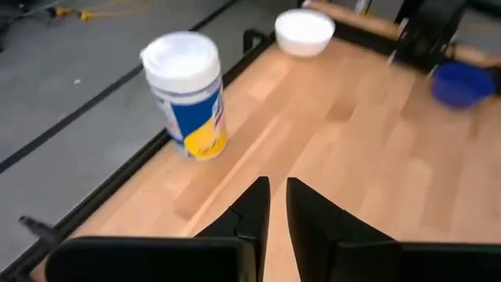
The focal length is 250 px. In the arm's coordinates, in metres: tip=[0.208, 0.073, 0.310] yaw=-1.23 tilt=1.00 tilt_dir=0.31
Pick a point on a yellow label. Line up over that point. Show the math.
Yellow label: pixel (206, 140)
Where the gripper would land: below the picture
Gap right in the picture ≈ -0.082 m
Gap up in the picture ≈ 0.223 m
Picture right, in the arm's axes = (cos(yaw), sin(yaw)) = (cos(-1.23), sin(-1.23)) = (0.334, -0.942)
Picture up, in the arm's axes = (-sin(yaw), cos(yaw)) = (0.942, 0.334)
Move = gap right * picture right + gap up * picture up = -0.082 * (0.334, -0.942) + 0.223 * (0.942, 0.334) = (0.183, 0.152) m
Goal = tip + move = (0.208, 0.073) + (0.183, 0.152) = (0.391, 0.225) m
Length of the move = sqrt(0.183^2 + 0.152^2) = 0.238 m
Already lined up (within 0.02 m)? 0.238 >= 0.02, so no
